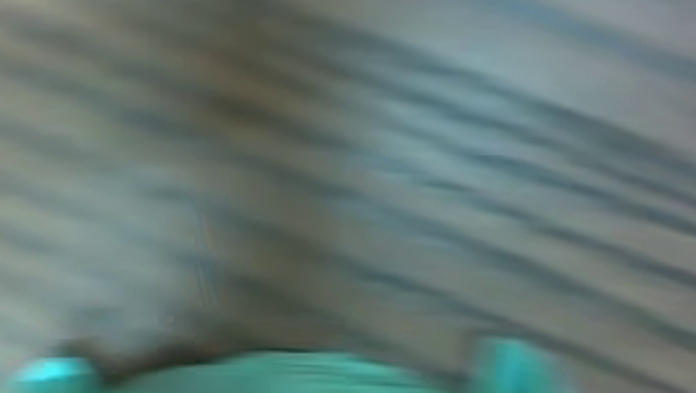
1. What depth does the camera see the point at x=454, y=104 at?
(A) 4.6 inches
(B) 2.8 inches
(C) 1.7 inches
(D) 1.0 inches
A
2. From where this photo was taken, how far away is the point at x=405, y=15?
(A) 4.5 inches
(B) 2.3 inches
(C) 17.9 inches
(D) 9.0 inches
A
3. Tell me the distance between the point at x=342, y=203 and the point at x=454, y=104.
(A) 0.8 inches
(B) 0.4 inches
A
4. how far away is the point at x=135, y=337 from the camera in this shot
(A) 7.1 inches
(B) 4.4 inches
B
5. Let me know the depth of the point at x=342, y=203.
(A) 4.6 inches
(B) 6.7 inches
A
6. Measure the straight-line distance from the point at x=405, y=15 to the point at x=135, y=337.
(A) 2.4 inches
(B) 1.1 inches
A
